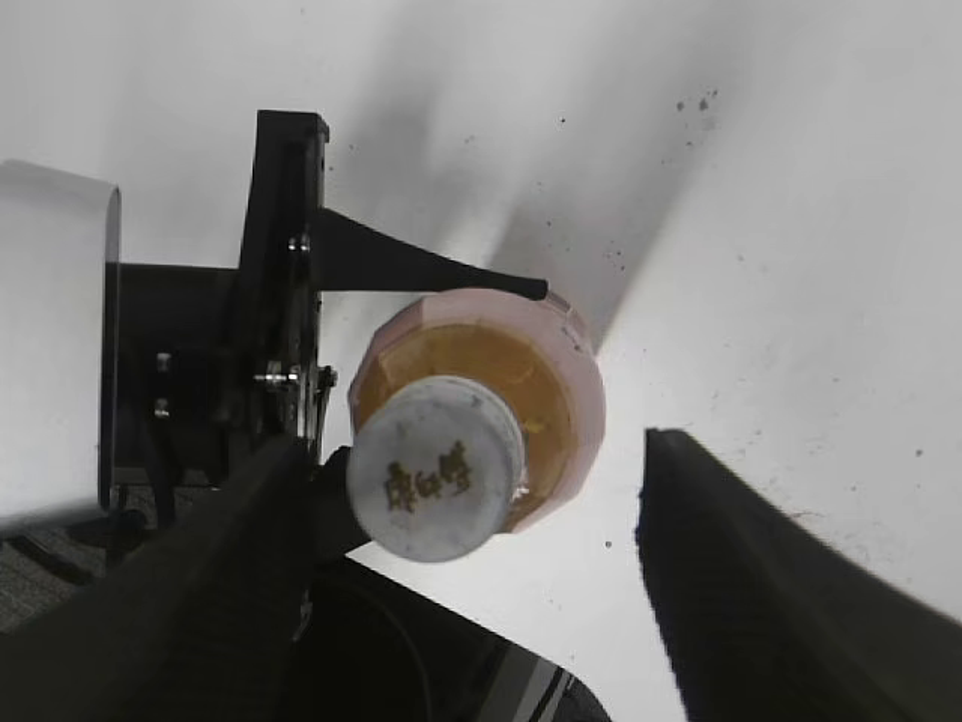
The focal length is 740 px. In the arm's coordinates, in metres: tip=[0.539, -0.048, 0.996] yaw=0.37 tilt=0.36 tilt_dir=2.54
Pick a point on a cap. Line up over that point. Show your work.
Cap: pixel (438, 468)
Where the gripper would land: (477, 487)
Offset right in the image ≈ -0.007 m
Offset up in the image ≈ 0.003 m
Image right, in the arm's axes = (cos(yaw), sin(yaw)) = (cos(0.37), sin(0.37)) = (0.932, 0.362)
Image up, in the arm's axes = (-sin(yaw), cos(yaw)) = (-0.362, 0.932)
Move = offset right · image right + offset up · image up = -0.007 · (0.932, 0.362) + 0.003 · (-0.362, 0.932) = (-0.008, 0.000) m
Target = tip + move = (0.539, -0.048) + (-0.008, 0.000) = (0.531, -0.048) m
Distance to move = √((-0.008)² + 0.000²) = 0.008 m
Lined up before moving (within 0.02 m)? 0.008 < 0.02, so yes
